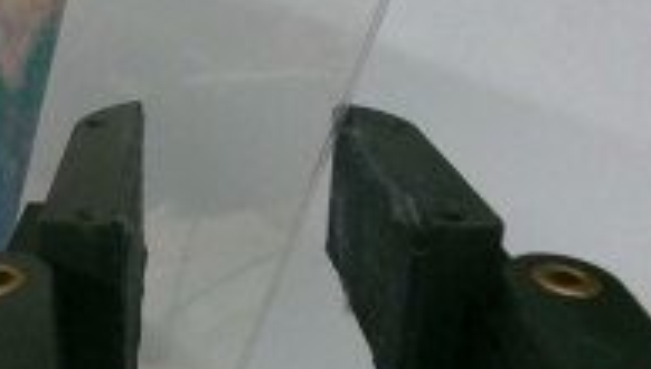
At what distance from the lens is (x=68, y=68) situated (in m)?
0.098

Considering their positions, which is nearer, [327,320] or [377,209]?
[377,209]

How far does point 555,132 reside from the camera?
295 mm

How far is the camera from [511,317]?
74 mm

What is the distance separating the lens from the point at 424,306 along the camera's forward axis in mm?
80

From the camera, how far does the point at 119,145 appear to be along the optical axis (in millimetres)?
84

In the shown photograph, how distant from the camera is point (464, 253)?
0.079 m

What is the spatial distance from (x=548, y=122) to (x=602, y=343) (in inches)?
9.39

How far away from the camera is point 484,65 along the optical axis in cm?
30.8

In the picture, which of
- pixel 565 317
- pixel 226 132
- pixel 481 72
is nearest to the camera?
pixel 565 317

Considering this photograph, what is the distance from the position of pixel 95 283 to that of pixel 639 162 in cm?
25.8

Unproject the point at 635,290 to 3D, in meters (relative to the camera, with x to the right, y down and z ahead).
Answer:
(0.099, 0.034, 0.269)

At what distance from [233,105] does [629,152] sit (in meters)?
0.232

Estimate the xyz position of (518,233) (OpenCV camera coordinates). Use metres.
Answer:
(0.065, 0.016, 0.275)

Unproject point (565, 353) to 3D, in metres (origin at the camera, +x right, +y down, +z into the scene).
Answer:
(0.019, 0.014, 0.068)

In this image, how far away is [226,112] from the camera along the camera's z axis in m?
0.094

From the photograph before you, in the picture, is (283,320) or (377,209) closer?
(377,209)

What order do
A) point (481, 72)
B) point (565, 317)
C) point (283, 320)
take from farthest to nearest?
point (481, 72) > point (283, 320) > point (565, 317)

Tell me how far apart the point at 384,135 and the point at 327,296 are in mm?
171

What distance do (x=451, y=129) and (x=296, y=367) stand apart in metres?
0.109

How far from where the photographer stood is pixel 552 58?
311mm
